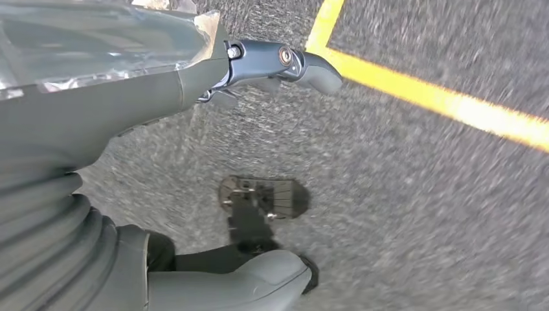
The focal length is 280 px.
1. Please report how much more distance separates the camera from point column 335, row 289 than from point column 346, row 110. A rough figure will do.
55 mm
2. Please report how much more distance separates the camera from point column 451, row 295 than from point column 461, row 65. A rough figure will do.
58 mm
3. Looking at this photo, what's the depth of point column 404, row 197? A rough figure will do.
336 mm
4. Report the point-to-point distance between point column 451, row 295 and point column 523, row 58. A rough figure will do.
285 mm
